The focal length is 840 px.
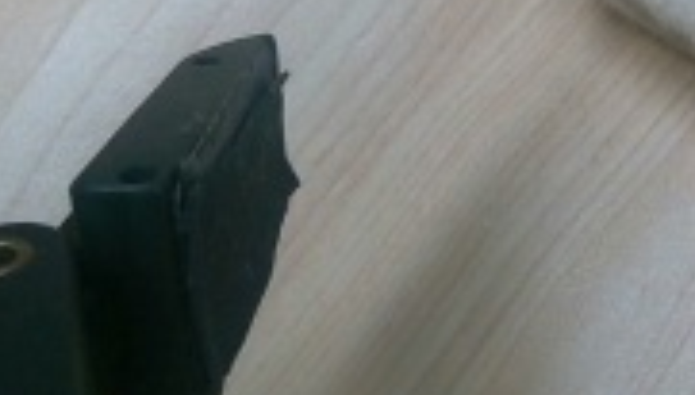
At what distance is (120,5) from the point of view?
0.551 ft

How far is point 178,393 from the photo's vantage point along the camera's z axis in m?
0.08

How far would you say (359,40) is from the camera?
0.538ft

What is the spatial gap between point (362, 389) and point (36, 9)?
0.10 metres

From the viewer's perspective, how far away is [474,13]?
0.538 feet

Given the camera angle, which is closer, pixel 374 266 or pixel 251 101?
pixel 251 101

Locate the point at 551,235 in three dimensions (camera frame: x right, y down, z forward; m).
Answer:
(0.038, 0.007, 0.155)

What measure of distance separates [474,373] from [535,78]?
0.06 metres

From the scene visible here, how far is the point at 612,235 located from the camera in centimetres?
15.4

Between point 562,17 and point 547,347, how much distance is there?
6.5 cm

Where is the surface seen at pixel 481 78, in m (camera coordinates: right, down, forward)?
(0.027, -0.023, 0.161)

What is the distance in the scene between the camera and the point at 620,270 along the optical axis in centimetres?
15.3

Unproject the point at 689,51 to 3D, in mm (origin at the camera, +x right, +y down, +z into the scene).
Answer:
(66, -28, 152)

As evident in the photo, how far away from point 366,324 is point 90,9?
8.1 centimetres

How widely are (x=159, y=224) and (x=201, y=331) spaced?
1.2 centimetres

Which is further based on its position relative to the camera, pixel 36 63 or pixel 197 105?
pixel 36 63

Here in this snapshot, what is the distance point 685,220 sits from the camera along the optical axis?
0.505 feet

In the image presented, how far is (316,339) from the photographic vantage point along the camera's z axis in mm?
153

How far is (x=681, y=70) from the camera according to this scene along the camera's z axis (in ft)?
0.52

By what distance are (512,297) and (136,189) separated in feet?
0.30

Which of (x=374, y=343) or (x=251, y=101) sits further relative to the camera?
(x=374, y=343)
